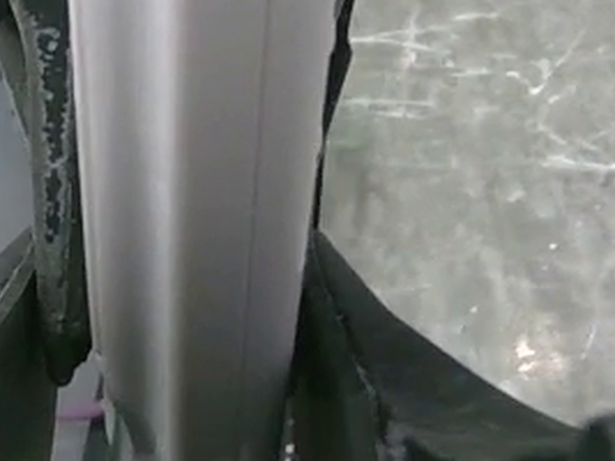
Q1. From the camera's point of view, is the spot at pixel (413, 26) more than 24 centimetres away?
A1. yes

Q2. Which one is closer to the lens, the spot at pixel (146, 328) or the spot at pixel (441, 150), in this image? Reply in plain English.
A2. the spot at pixel (146, 328)

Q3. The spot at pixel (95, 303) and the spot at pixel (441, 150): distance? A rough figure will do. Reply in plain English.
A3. It comes to 38 centimetres.

